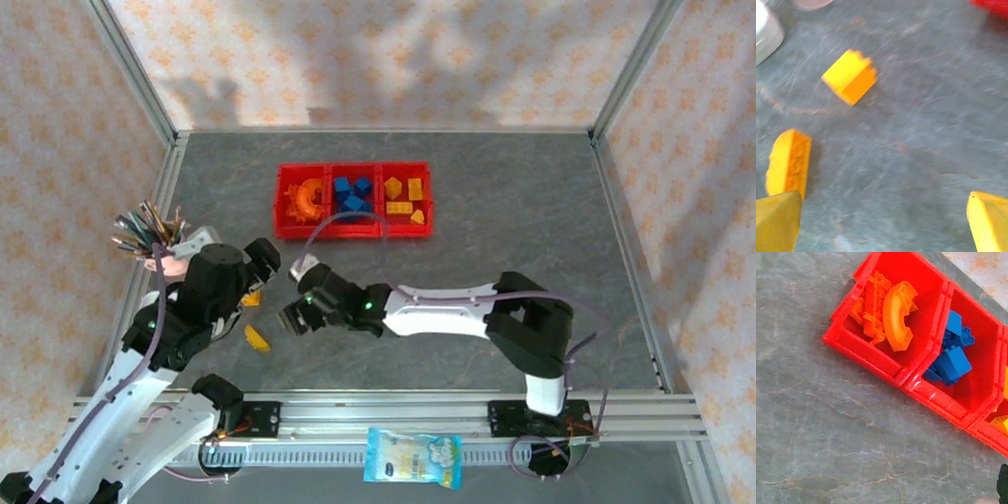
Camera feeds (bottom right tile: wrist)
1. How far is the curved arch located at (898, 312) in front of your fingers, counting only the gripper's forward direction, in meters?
Still 0.294m.
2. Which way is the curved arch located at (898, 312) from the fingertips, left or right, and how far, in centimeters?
Should be 4.9cm right.
